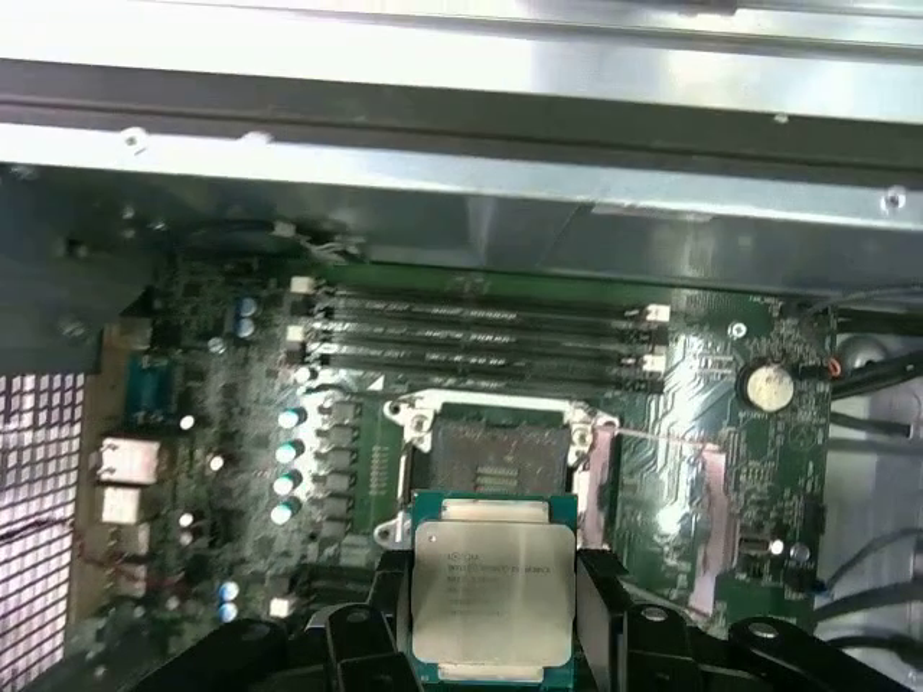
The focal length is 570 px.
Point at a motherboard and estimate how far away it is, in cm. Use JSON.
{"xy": [306, 392], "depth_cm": 25.8}
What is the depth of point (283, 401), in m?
0.258
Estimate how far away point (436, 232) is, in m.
0.200
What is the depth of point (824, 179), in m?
0.103
